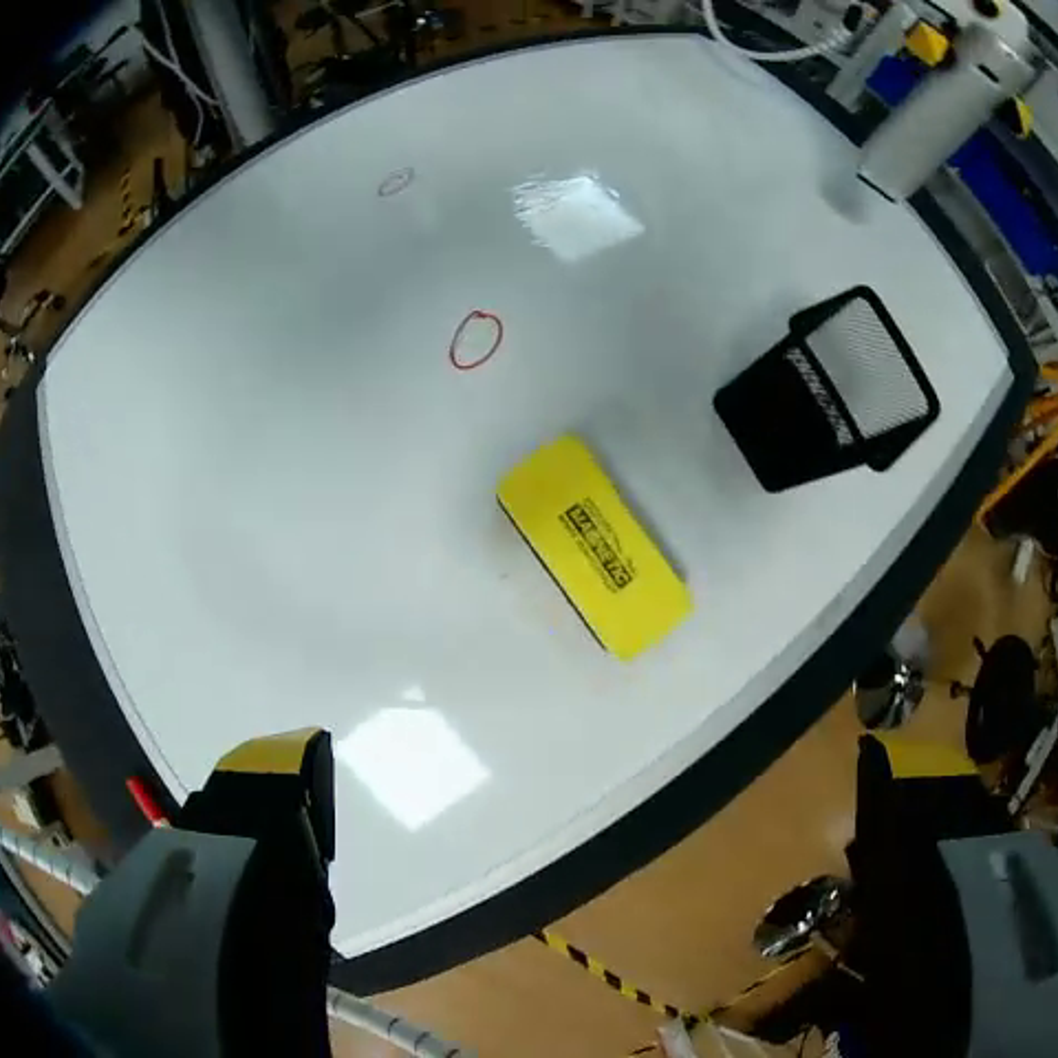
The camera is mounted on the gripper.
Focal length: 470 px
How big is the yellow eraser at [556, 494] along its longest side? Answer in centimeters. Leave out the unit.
10.8
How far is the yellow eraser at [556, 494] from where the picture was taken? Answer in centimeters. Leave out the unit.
22.1
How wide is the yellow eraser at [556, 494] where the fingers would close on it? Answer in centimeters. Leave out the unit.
4.8
